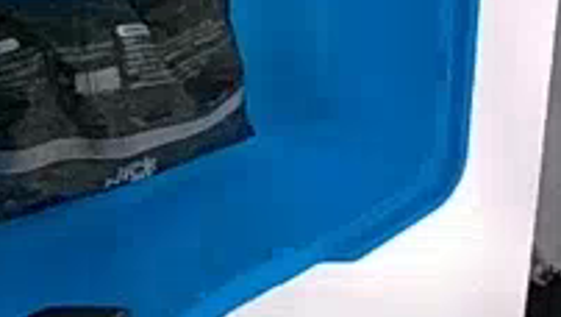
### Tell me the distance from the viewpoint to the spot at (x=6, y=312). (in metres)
approx. 0.221 metres

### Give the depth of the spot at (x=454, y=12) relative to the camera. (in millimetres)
approx. 244 millimetres

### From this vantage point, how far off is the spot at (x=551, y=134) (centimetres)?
approx. 205.6 centimetres

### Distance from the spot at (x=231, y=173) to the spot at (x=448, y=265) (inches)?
approx. 9.7 inches

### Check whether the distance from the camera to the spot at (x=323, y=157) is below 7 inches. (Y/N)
N

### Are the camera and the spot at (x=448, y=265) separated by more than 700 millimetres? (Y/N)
N

